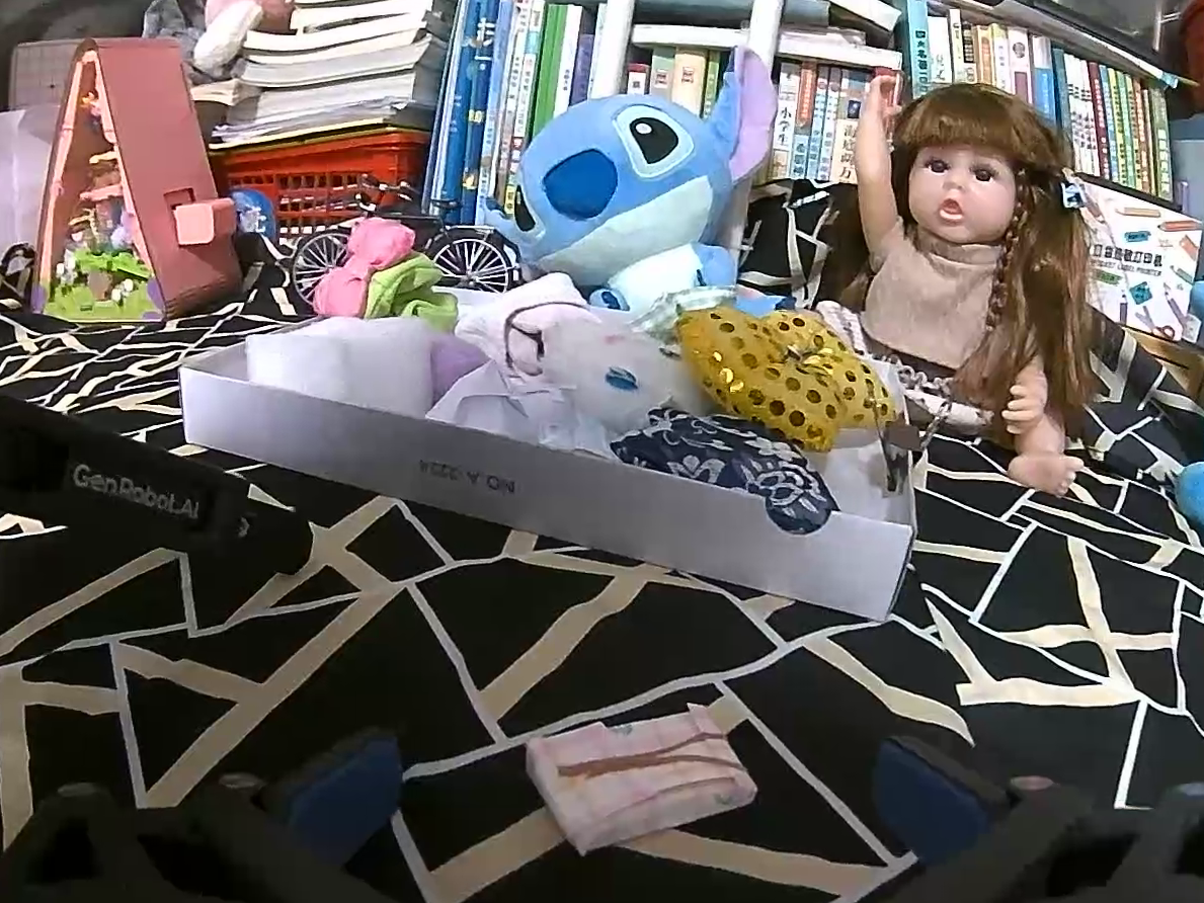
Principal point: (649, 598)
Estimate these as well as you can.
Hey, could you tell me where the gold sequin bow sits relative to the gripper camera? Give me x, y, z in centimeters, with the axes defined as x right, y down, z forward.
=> [5.5, -7.2, 28.4]
